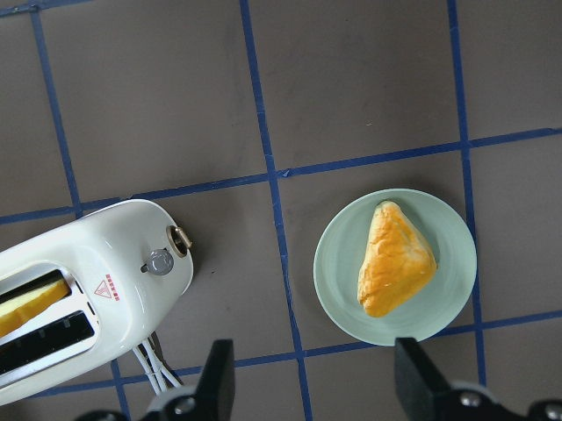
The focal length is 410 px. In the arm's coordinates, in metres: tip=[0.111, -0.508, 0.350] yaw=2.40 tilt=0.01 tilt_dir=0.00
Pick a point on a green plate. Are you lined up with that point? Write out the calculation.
Green plate: at (424, 315)
Where the gripper would land: (295, 228)
Error right in the picture ≈ 0.165 m
Error up in the picture ≈ -0.116 m
Picture right, in the arm's axes = (cos(yaw), sin(yaw)) = (cos(2.40), sin(2.40)) = (-0.737, 0.675)
Picture up, in the arm's axes = (-sin(yaw), cos(yaw)) = (-0.675, -0.737)
Move = error right × picture right + error up × picture up = 0.165 × (-0.737, 0.675) + (-0.116) × (-0.675, -0.737) = (-0.043, 0.197) m
New position = tip + move = (0.111, -0.508) + (-0.043, 0.197) = (0.068, -0.311) m
Distance to move = √((-0.043)² + 0.197²) = 0.202 m
Lined up (within 0.02 m)? 0.202 ≥ 0.02, so no
